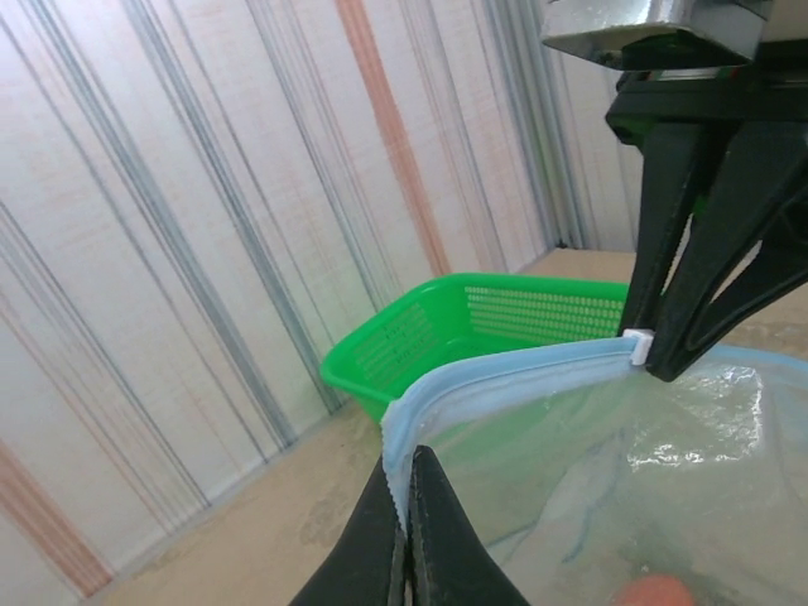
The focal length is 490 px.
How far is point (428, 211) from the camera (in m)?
0.790
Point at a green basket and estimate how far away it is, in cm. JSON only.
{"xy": [458, 316], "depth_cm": 71.7}
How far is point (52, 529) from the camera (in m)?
0.534
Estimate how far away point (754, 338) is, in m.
0.535
